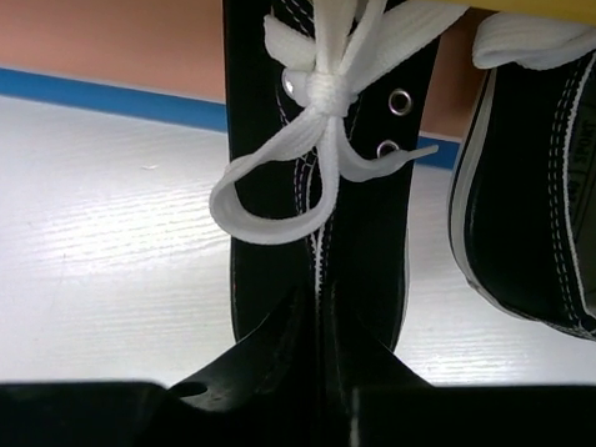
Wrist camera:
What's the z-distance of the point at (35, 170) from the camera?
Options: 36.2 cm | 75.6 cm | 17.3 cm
36.2 cm
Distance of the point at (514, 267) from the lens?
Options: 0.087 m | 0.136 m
0.136 m
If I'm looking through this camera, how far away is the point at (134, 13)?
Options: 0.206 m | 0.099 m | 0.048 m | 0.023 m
0.206 m
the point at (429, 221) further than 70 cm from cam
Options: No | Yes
No
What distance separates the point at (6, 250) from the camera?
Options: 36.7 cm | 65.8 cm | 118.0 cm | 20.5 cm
36.7 cm
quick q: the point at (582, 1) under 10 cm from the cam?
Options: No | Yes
Yes
